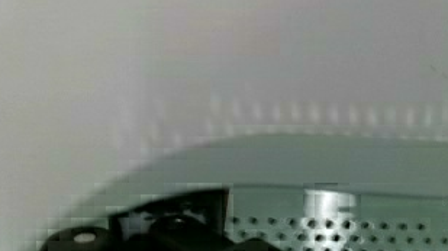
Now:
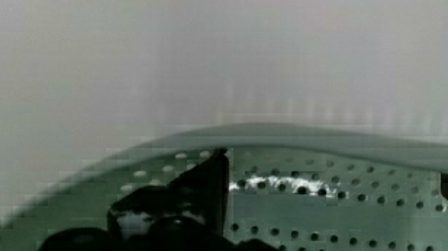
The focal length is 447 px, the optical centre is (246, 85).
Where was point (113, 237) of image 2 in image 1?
on the gripper
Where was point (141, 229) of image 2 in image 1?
on the gripper
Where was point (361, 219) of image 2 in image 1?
out of view
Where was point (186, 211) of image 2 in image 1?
on the gripper
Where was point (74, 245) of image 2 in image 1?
on the gripper
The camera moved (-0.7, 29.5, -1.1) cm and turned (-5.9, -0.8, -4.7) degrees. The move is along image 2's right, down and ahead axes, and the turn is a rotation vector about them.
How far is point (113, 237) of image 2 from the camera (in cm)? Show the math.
In image 1: it moves with the camera, so can't triangulate
Depth ≈ 9.8 cm
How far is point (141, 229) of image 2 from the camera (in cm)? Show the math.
In image 1: it moves with the camera, so can't triangulate
Depth ≈ 10.6 cm
